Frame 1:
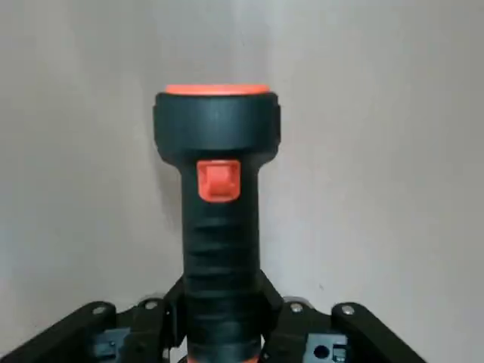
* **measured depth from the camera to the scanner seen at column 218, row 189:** 3.9in
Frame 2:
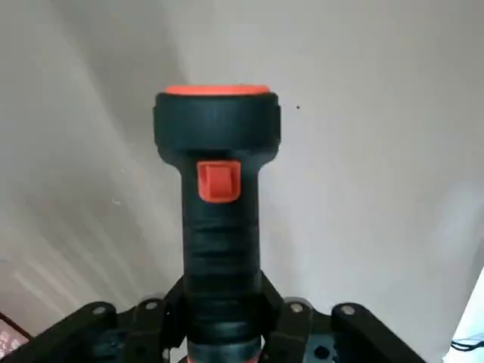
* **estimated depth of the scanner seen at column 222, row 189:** 3.9in
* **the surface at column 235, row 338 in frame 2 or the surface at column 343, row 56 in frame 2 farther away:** The surface at column 343, row 56 in frame 2
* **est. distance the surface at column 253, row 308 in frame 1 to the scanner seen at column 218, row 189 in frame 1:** 2.0in
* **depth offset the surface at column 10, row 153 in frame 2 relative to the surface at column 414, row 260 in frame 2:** -6.9in
